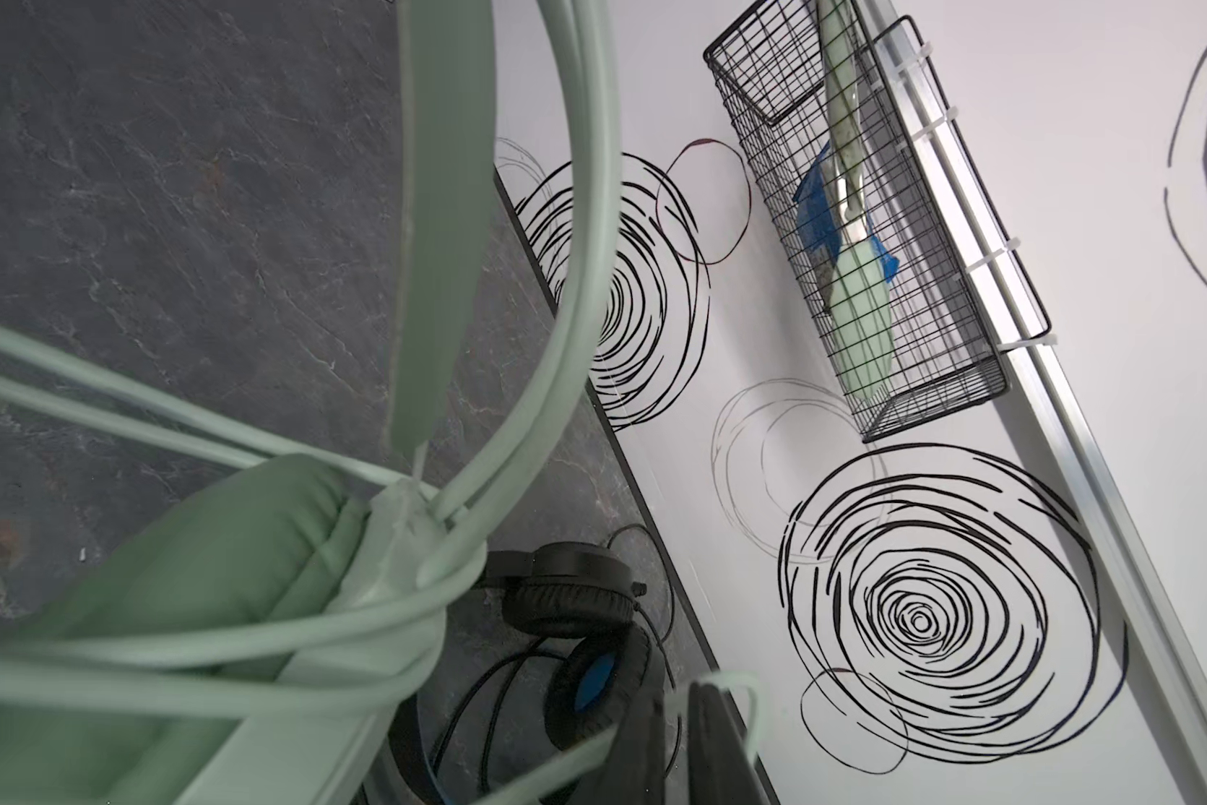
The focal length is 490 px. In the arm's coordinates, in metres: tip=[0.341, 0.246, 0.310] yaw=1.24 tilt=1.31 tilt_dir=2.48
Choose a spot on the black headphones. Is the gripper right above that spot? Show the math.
Black headphones: at (587, 676)
Going straight down, the gripper lands at: (197, 801)
Offset right in the picture ≈ 0.206 m
Offset up in the picture ≈ 0.087 m
Picture right, in the arm's axes = (cos(yaw), sin(yaw)) = (cos(1.24), sin(1.24)) = (0.325, 0.946)
Picture up, in the arm's axes = (-sin(yaw), cos(yaw)) = (-0.946, 0.325)
Move = offset right × picture right + offset up × picture up = 0.206 × (0.325, 0.946) + 0.087 × (-0.946, 0.325) = (-0.015, 0.223) m
Target = tip + move = (0.341, 0.246) + (-0.015, 0.223) = (0.326, 0.469) m
Distance to move = √((-0.015)² + 0.223²) = 0.224 m
Lined up (within 0.02 m)? 0.224 ≥ 0.02, so no
